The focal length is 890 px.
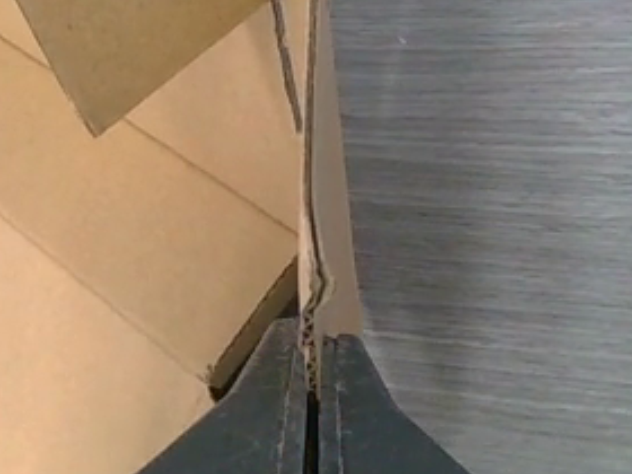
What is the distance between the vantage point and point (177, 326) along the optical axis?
29.4 centimetres

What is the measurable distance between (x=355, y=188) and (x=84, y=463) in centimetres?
13.1

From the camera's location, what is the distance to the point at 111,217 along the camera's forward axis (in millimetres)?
317

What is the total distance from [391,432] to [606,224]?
0.202 m

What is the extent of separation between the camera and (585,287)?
0.279m

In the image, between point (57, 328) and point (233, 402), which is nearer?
point (233, 402)

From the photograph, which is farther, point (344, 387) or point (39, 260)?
point (39, 260)

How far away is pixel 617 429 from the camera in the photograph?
269 mm

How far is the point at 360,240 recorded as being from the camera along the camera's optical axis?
1.015 ft

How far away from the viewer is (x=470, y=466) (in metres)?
0.284

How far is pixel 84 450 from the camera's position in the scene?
293 mm

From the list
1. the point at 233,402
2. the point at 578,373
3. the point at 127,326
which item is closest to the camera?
the point at 233,402

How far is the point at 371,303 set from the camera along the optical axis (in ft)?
0.998

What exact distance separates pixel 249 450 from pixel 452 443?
20.7 centimetres

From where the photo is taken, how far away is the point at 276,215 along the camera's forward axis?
292mm

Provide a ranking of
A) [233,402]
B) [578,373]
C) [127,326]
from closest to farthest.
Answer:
[233,402] → [578,373] → [127,326]

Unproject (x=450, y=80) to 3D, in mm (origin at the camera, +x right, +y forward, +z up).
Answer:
(47, 307, 54)

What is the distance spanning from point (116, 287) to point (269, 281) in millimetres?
57

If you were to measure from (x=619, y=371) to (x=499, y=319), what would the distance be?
4.0 cm

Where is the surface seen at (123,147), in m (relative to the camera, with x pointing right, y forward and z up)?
(-0.071, 0.327, 0.033)

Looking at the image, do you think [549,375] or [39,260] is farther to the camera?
[39,260]

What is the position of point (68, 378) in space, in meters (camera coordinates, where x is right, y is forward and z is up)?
(-0.085, 0.304, -0.049)

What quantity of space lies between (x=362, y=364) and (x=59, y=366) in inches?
8.17
